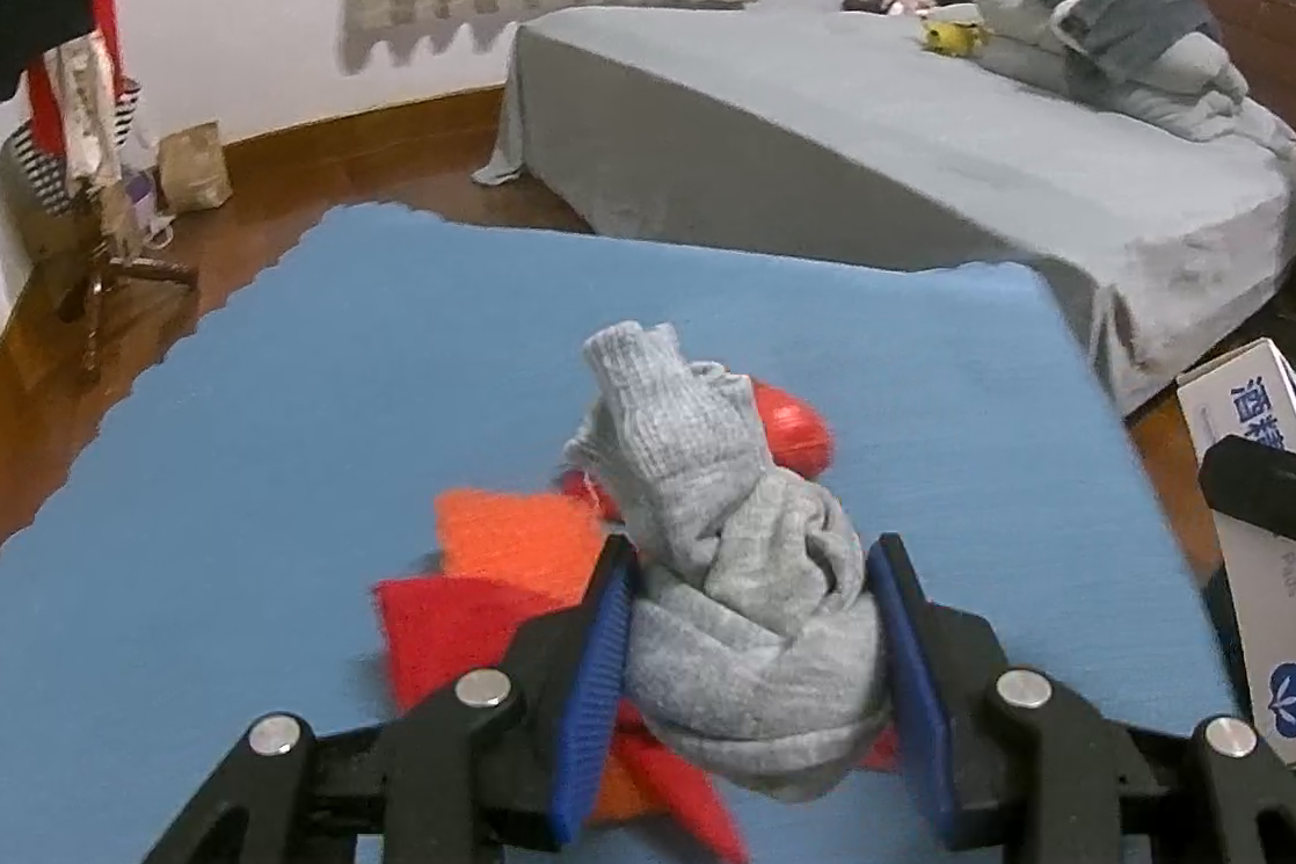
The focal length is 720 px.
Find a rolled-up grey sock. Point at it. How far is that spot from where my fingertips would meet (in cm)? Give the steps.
Where the fingertips would meet: pixel (753, 568), depth: about 13.1 cm
Rolled-up grey sock: pixel (738, 552), depth: about 10.1 cm
Ahead = object depth - fingertip depth = 10.1 - 13.1 = -3.0 cm
Right of the fingertips: about -0.2 cm
Down from the fingertips: about -1.0 cm
Straight-line distance = sqrt(ahead^2 + right^2 + down^2) = sqrt((-3.0)^2 + (-0.2)^2 + (-1.0)^2) = 3.2 cm
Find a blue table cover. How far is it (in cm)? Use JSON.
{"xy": [228, 506], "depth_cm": 26.2}
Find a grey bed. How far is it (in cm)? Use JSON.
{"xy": [866, 135], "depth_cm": 99.4}
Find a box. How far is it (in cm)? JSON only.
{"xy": [1295, 622], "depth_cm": 11.8}
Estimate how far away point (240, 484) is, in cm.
27.4
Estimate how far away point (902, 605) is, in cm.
9.7
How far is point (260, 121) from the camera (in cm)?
174.4
